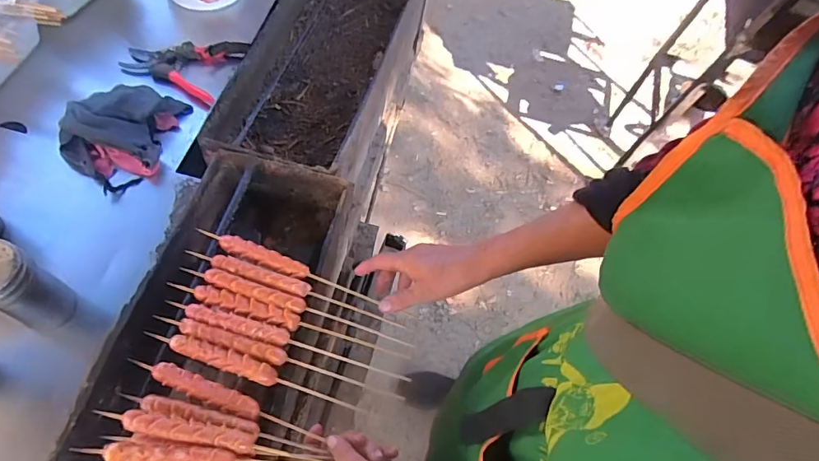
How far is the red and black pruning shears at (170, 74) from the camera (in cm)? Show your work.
Opposite edges: (119, 63), (240, 61)
Physical size parallel to the image plane ≈ 19.7 cm
Size in pixels = sqrt((240 - 119)^2 + (63 - 61)^2) = 121 px
Focal length ≈ 470 px
Distance from the camera = focal length * physical size / size in pixels = 470 * 19.7 / 121 = 76.5 cm
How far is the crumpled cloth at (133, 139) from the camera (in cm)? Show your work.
Opposite edges: (160, 93), (104, 192)
Physical size parallel to the image plane ≈ 15.9 cm
Size in pixels = sqrt((160 - 104)^2 + (192 - 93)^2) = 114 px
Distance from the camera = focal length * physical size / size in pixels = 470 * 15.9 / 114 = 65.6 cm
